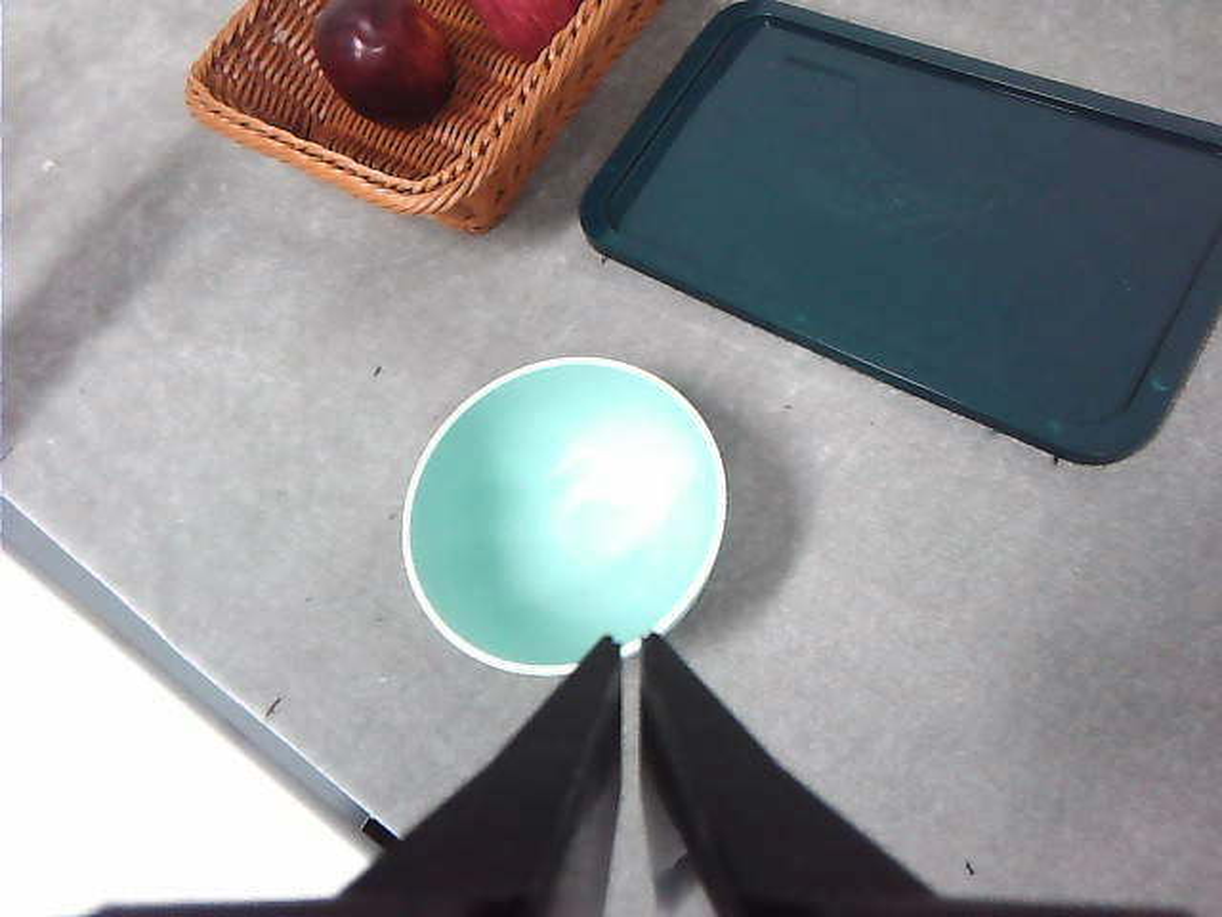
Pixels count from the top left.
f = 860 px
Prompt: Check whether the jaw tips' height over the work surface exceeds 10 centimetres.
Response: yes

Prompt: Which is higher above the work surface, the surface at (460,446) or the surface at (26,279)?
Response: the surface at (460,446)

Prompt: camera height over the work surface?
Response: approximately 33.3 centimetres

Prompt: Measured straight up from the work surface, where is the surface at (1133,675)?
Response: approximately 0.0 centimetres

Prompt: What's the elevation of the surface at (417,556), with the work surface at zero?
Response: approximately 5.3 centimetres

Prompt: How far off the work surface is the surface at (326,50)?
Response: approximately 6.2 centimetres

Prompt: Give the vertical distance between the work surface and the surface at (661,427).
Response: approximately 3.3 centimetres

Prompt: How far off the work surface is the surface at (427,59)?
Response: approximately 4.6 centimetres

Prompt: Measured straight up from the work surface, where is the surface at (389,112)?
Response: approximately 2.9 centimetres

